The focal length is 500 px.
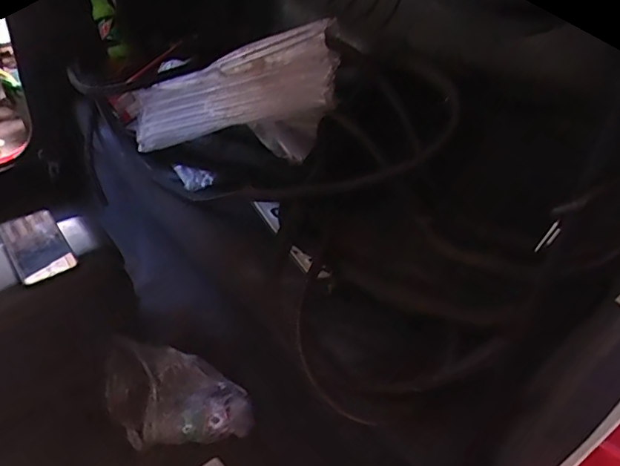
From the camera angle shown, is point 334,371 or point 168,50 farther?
point 168,50

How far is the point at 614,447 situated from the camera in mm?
381

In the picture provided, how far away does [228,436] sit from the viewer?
2.852ft

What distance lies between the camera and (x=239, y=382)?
980mm

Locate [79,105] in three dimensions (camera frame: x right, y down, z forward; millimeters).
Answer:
(-587, -324, 1267)

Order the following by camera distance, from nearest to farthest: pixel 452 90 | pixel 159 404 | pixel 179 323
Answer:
pixel 452 90 < pixel 159 404 < pixel 179 323

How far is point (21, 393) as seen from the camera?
775mm

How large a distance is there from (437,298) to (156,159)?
2.320ft

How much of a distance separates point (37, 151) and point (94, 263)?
2.510 ft

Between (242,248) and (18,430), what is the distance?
47.1 cm

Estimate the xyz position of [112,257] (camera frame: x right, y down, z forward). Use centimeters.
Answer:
(-32.0, 4.0, 80.4)

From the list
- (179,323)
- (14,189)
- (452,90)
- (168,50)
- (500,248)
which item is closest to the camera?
(500,248)

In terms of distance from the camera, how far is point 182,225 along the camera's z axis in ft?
3.454

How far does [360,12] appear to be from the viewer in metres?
1.068

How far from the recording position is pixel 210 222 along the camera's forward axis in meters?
1.010

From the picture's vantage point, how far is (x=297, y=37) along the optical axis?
2.903 ft

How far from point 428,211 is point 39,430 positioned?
0.713 m

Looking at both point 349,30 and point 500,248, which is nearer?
point 500,248

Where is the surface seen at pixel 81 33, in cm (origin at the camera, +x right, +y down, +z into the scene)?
(-56.1, -48.8, 121.8)

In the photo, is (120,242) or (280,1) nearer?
(280,1)

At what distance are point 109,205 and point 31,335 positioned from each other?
52.6cm

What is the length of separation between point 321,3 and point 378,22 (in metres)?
0.175

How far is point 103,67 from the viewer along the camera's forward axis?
1.246 metres
